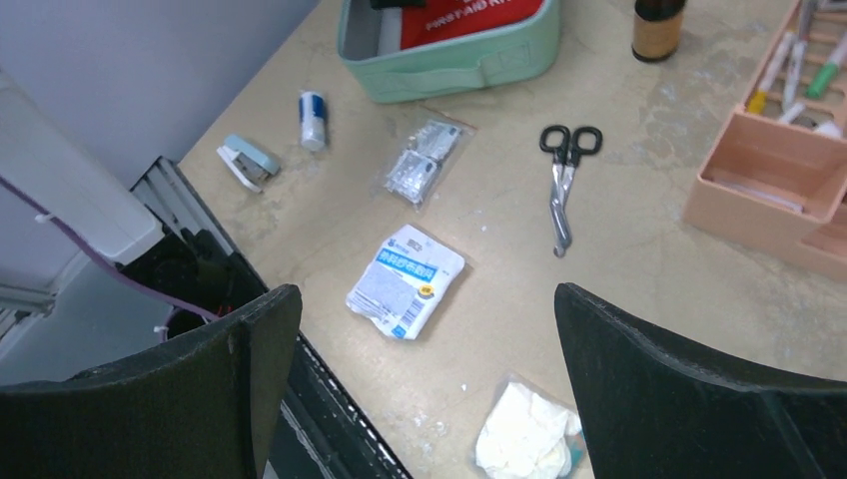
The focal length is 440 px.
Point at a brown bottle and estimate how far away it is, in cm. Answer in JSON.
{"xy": [657, 34], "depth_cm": 42.2}
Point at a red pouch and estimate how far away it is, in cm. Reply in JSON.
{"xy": [450, 19], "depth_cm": 54.4}
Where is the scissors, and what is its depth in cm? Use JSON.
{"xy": [565, 152], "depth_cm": 45.9}
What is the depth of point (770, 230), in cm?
33.1
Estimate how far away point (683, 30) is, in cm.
45.6
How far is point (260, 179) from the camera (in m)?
0.602
